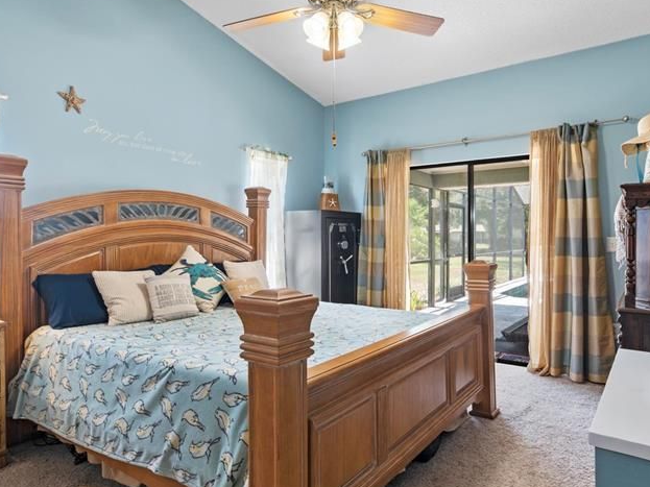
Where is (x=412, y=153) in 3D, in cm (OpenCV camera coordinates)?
(98, -100, 497)

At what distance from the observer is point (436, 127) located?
15.6ft

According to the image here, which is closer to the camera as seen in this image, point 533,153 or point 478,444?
point 478,444

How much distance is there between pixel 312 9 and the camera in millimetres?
2400

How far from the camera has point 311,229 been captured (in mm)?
4849

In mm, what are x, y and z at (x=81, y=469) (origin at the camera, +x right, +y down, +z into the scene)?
(-1312, 1225, 2502)

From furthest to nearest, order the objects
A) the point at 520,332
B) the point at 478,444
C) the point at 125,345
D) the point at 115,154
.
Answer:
the point at 520,332
the point at 115,154
the point at 478,444
the point at 125,345

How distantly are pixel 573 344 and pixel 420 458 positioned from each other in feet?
6.83

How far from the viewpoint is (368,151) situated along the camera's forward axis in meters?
5.13

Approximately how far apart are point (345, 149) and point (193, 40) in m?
2.13

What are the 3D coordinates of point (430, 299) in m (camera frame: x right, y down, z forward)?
(1.23, 0.65, 5.20)

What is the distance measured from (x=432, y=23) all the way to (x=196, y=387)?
7.19 ft

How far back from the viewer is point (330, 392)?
1.66 m

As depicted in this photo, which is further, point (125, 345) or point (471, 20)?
point (471, 20)

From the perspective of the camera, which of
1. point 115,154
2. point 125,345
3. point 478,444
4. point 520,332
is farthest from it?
point 520,332

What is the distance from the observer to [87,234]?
321 centimetres

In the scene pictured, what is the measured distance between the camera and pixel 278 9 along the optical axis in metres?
3.83

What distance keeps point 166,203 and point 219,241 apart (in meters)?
0.60

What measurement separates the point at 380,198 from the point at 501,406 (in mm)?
2557

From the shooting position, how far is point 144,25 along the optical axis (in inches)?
145

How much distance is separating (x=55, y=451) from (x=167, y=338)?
1.05 meters

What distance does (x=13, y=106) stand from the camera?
295 centimetres

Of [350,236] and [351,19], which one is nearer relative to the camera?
[351,19]
